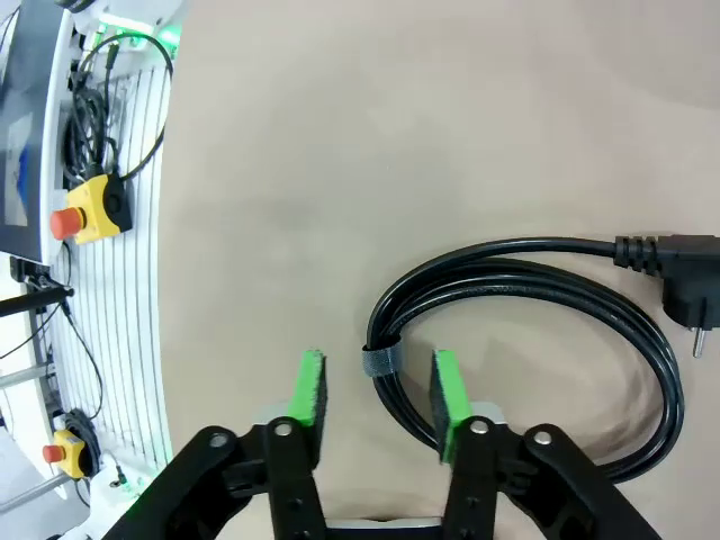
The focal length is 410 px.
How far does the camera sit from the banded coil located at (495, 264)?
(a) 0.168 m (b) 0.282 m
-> a
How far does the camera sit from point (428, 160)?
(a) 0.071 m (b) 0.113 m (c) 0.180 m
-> c
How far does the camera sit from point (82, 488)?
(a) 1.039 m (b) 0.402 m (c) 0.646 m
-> c
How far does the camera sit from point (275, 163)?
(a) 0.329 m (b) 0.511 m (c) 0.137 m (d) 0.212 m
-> d
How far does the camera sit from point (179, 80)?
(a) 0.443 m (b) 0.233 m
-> b
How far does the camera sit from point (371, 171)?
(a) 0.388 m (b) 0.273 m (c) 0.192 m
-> c
